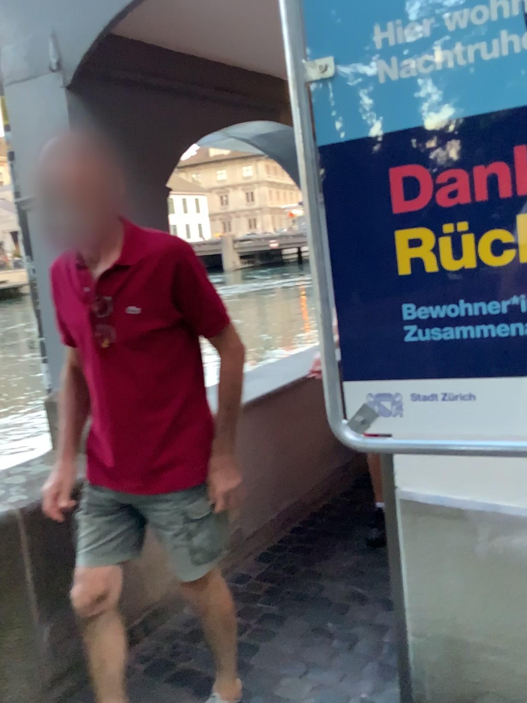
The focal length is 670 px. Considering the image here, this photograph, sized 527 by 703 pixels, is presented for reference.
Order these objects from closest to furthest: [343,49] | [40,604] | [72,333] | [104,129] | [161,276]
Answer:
[343,49]
[161,276]
[72,333]
[40,604]
[104,129]

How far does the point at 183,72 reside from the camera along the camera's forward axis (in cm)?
269

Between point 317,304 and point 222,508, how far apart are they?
0.84 m

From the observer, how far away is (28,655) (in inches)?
81.6

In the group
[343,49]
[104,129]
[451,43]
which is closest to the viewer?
[451,43]

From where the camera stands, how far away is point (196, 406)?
1726 mm

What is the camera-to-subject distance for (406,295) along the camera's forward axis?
1.07 meters

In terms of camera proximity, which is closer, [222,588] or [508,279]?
[508,279]

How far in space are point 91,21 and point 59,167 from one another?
901 millimetres

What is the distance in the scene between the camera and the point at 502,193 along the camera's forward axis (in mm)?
976

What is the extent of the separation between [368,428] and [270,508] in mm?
2168

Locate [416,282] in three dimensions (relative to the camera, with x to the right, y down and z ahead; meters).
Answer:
(0.24, -0.11, 1.06)

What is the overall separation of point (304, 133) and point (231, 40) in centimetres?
171

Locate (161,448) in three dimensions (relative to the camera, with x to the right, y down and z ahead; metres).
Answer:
(-0.26, 0.24, 1.71)

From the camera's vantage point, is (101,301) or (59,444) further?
(59,444)

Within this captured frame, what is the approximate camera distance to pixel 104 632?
6.05 ft

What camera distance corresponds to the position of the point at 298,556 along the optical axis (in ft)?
9.95

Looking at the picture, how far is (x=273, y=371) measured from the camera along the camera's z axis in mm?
3525

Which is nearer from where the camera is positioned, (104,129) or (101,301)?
(101,301)

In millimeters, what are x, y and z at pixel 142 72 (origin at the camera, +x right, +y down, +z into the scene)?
(-455, -1049, 2490)

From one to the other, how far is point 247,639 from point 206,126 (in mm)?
2082

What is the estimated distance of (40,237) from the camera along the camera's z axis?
267 cm

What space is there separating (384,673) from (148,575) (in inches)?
37.1
